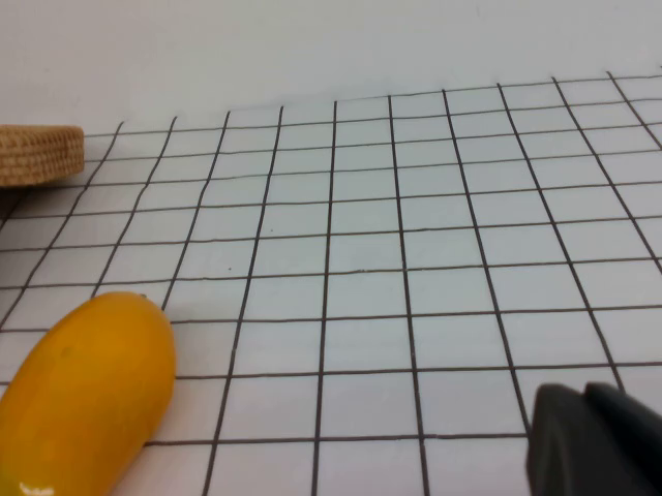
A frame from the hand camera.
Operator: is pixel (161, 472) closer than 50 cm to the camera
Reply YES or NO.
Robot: YES.
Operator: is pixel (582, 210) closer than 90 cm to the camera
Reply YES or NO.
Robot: YES.
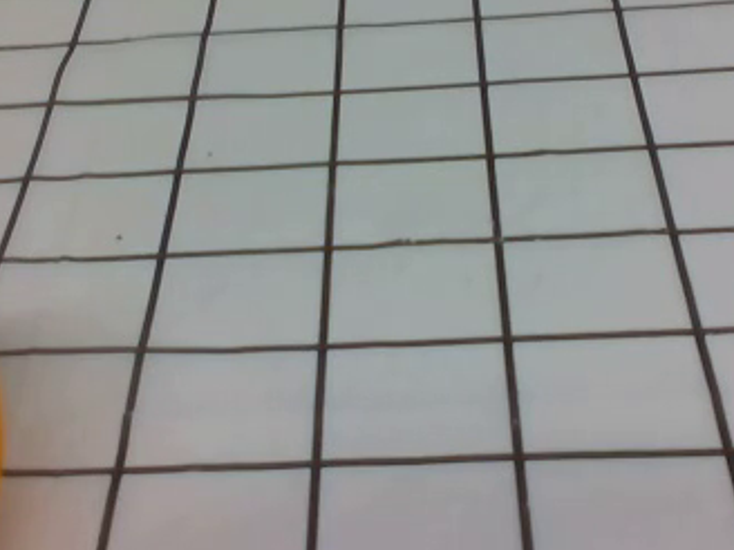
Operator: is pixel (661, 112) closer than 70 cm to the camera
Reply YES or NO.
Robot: YES.
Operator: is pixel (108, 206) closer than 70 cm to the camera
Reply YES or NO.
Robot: YES.
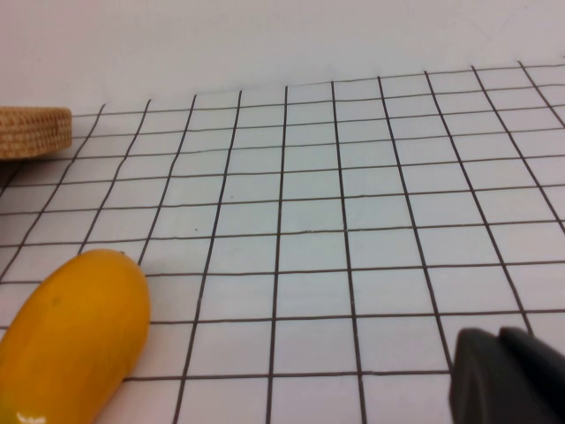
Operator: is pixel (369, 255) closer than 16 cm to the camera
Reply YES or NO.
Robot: NO.
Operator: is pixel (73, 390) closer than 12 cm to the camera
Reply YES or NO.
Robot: NO.
